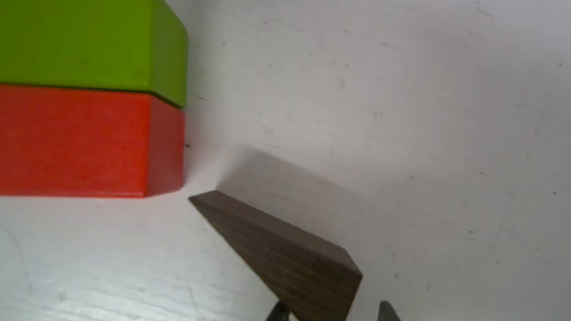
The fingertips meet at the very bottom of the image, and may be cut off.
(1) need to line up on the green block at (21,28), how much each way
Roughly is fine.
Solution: 9 centimeters to the left, 8 centimeters up
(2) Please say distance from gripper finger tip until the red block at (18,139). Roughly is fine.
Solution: 10 centimeters
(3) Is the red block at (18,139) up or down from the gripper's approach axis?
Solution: up
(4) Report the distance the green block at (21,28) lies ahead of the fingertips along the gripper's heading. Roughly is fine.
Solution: 2 centimeters
